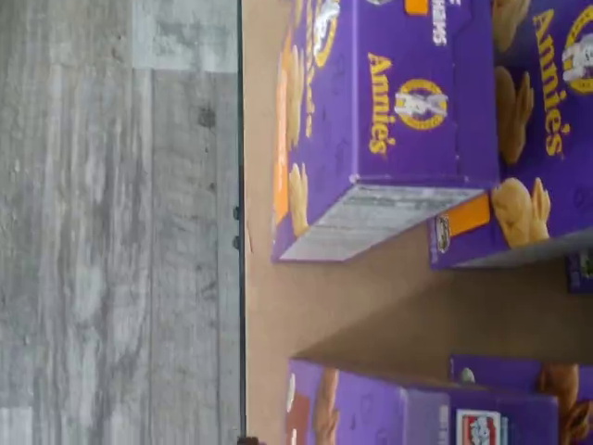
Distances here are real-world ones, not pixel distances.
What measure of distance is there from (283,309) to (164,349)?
0.340ft

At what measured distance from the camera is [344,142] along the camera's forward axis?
172 mm

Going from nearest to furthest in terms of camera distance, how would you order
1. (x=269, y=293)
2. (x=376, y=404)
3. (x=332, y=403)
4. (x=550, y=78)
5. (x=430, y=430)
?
(x=430, y=430)
(x=376, y=404)
(x=332, y=403)
(x=550, y=78)
(x=269, y=293)

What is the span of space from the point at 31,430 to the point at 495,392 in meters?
0.329

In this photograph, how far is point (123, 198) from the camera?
410mm

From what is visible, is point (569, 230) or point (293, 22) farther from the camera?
point (293, 22)

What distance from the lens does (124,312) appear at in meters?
0.396

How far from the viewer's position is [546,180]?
0.813 feet

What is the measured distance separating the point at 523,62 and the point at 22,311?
0.345m

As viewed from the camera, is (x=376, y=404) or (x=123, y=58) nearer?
(x=376, y=404)

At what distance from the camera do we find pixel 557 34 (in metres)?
0.240

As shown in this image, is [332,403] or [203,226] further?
[203,226]

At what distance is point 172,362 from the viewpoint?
1.301ft

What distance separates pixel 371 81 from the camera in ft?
0.545

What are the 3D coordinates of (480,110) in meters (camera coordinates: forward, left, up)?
(0.170, -0.053, 0.037)

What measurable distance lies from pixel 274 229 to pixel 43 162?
0.637 feet

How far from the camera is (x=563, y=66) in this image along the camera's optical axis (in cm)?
23.6

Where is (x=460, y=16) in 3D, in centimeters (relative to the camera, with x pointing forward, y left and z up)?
(17.4, -4.8, 6.7)

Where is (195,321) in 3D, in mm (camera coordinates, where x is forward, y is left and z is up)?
(404, 79, -64)

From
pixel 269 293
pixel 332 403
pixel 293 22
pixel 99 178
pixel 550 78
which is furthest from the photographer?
pixel 99 178

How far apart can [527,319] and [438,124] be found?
0.249 meters

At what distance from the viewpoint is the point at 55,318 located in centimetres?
38.7

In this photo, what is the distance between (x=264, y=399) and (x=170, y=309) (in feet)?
0.351
